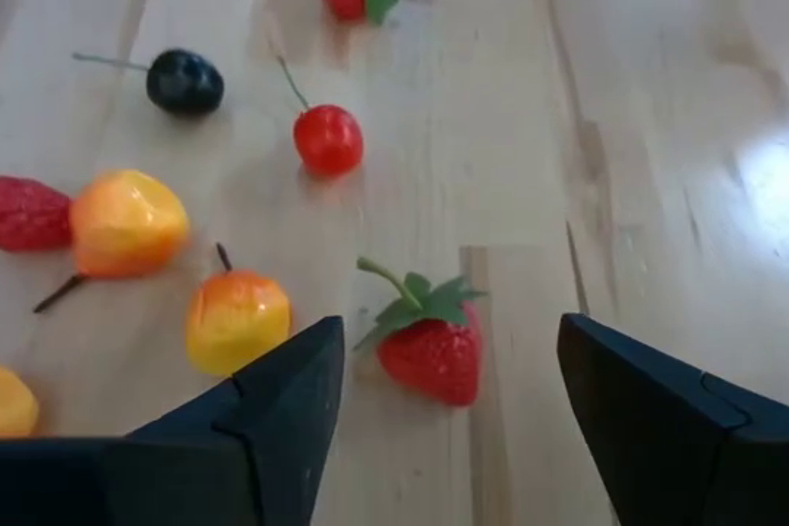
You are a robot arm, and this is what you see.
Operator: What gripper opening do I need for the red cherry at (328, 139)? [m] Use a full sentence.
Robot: Edge to edge, the red cherry at (328, 139) spans 0.023 m.
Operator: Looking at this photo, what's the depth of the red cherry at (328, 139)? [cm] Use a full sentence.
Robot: Looking through the camera, the red cherry at (328, 139) is about 16.4 cm away.
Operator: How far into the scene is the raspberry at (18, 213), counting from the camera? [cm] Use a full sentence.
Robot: The range from the camera to the raspberry at (18, 213) is 13.9 cm.
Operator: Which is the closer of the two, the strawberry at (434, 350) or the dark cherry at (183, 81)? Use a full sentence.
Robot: Comparing the strawberry at (434, 350) with the dark cherry at (183, 81), the nearer to the camera is the strawberry.
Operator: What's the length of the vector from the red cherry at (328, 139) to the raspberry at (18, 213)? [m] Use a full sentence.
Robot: distance from the red cherry at (328, 139) to the raspberry at (18, 213) is roughly 0.094 m
